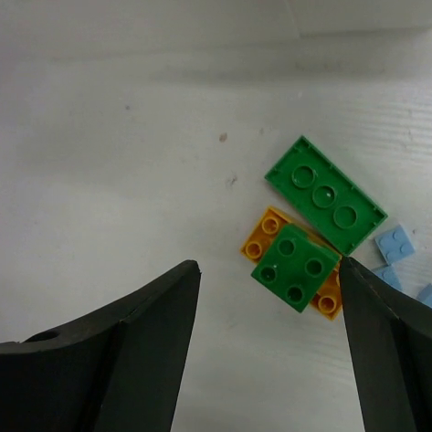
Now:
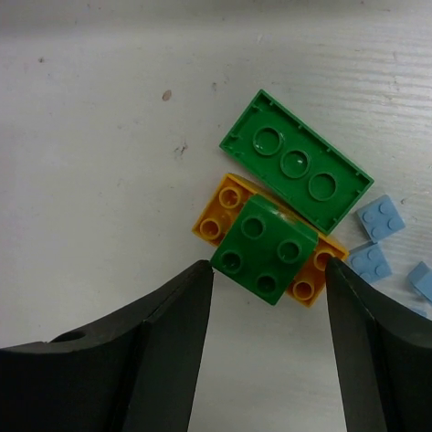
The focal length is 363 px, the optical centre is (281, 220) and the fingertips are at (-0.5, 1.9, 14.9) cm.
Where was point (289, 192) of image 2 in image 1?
[317, 220]
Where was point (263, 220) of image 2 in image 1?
[294, 242]
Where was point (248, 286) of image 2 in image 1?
[280, 295]
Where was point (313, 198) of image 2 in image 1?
[337, 226]
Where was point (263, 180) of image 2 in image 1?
[297, 209]
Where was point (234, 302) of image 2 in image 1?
[267, 311]
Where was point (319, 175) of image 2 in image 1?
[343, 207]
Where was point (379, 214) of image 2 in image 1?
[393, 240]
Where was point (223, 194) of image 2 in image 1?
[265, 223]
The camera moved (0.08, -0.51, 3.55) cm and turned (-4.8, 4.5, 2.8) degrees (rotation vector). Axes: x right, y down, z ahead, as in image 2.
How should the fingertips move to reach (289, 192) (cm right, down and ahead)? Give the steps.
Same point in image 1: (317, 220)
Lens distortion: small
With the camera's turn undone = (317, 220) rotated by (4.8, -4.5, -2.8) degrees = (288, 189)
Shift in y = 189 − 192 = -3 px, too small to triangulate
Depth ≈ 16.2 cm
Right of the camera = (x − centre x) × depth / focal length = (289 − 281) × 16.2 / 363 = 0.4 cm
Down from the camera = (y − centre y) × depth / focal length = (192 − 220) × 16.2 / 363 = -1.2 cm
Offset = (right, down, depth) − fingertips = (0.4, -1.2, 16.2) − (-0.5, 1.9, 14.9) = (0.9, -3.1, 1.3) cm
If I closed now, would that point be between the fingertips? no
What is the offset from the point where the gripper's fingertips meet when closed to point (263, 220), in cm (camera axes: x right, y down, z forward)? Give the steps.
Same point in image 1: (294, 242)
Lens distortion: small, but there's too little parallax to triangulate reliably
Depth ≈ 13.8 cm
Right of the camera = (x − centre x) × depth / focal length = (263 − 281) × 13.8 / 363 = -0.7 cm
Down from the camera = (y − centre y) × depth / focal length = (220 − 220) × 13.8 / 363 = 0.0 cm
Offset = (right, down, depth) − fingertips = (-0.7, 0.0, 13.8) − (-0.5, 1.9, 14.9) = (-0.2, -1.9, -1.1) cm
If I closed now, would that point be between the fingertips? no
